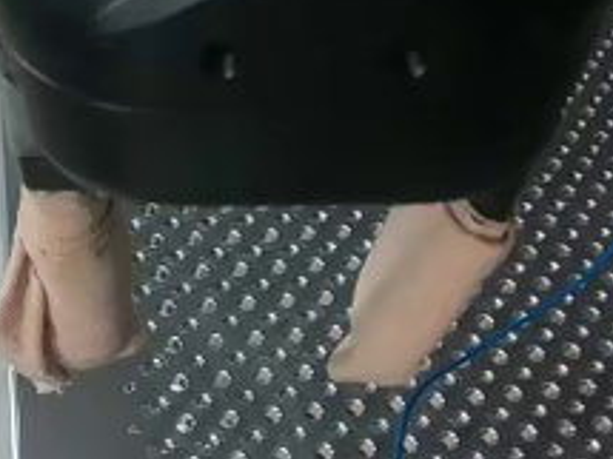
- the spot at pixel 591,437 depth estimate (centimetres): 43
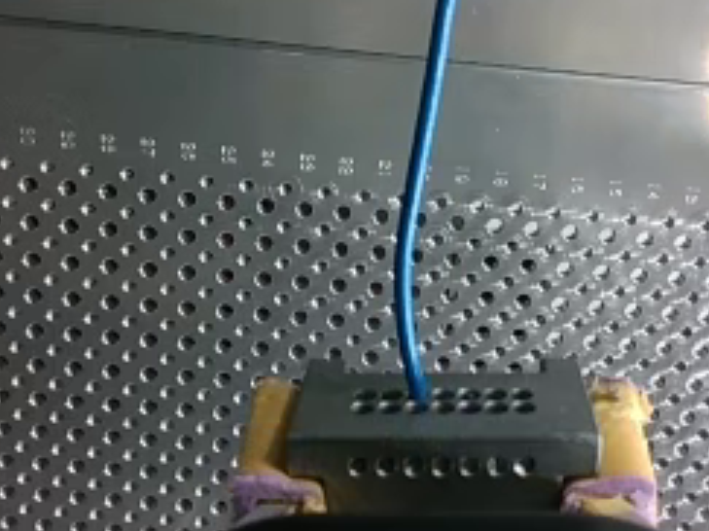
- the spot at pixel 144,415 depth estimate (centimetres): 50
